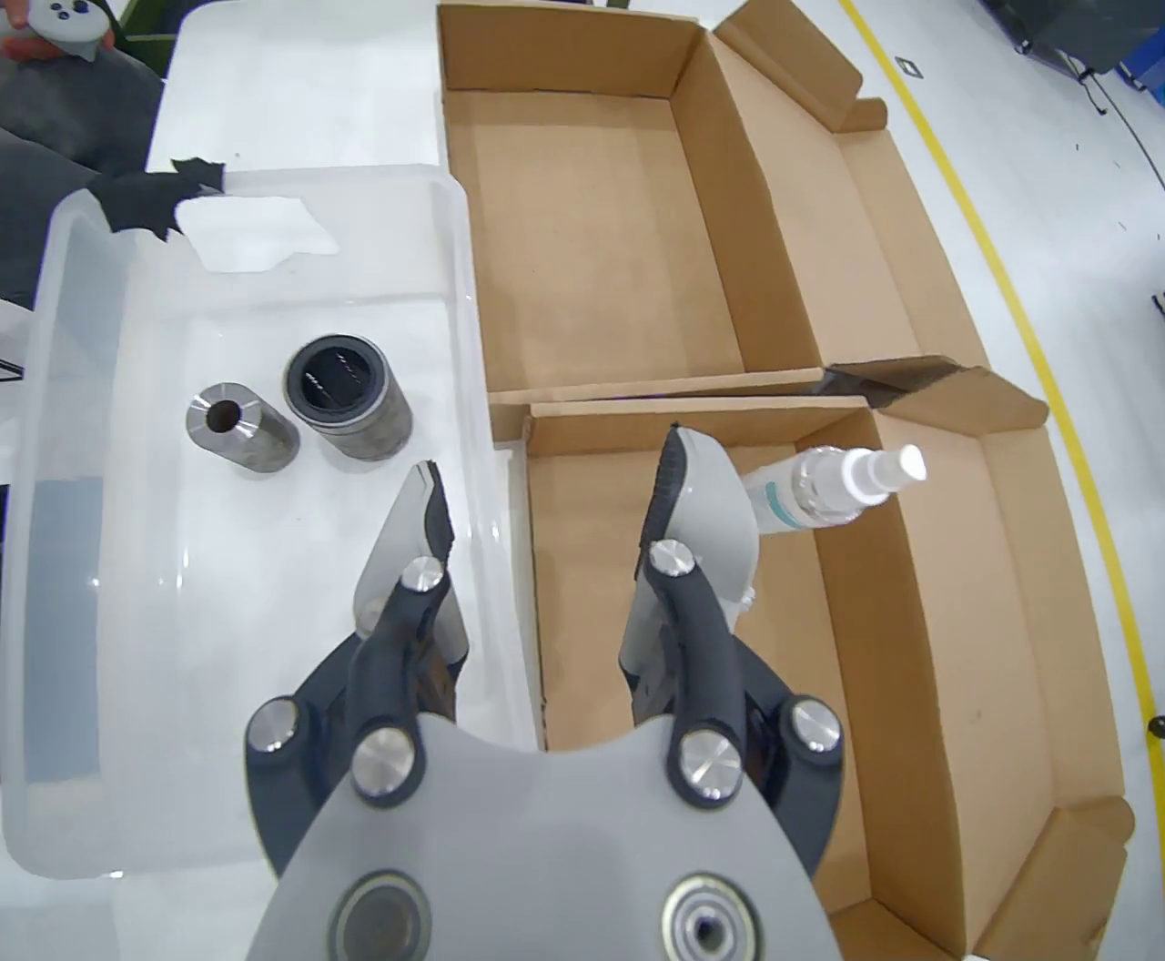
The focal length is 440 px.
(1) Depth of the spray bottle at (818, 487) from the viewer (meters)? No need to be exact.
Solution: 0.20
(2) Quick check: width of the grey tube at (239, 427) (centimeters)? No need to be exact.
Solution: 4
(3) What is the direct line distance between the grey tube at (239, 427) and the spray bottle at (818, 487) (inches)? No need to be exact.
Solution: 11
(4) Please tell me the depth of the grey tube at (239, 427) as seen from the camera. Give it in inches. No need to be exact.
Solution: 9
